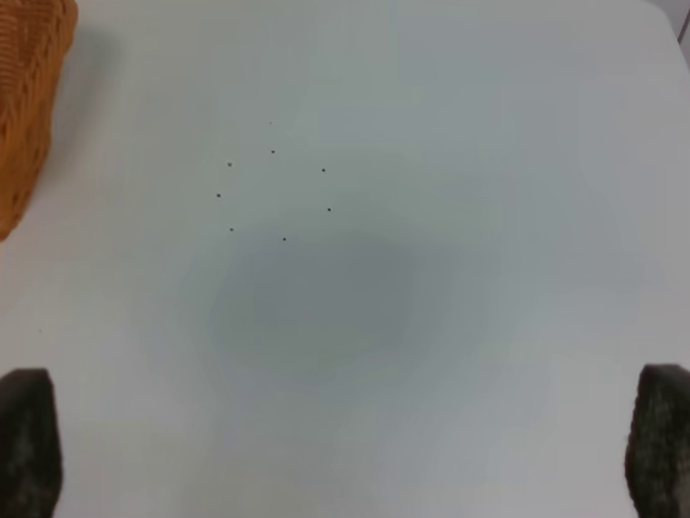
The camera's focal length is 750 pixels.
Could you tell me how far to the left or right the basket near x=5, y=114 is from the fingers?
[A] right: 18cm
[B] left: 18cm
[B]
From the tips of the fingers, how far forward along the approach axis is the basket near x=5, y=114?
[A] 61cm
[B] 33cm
[B]
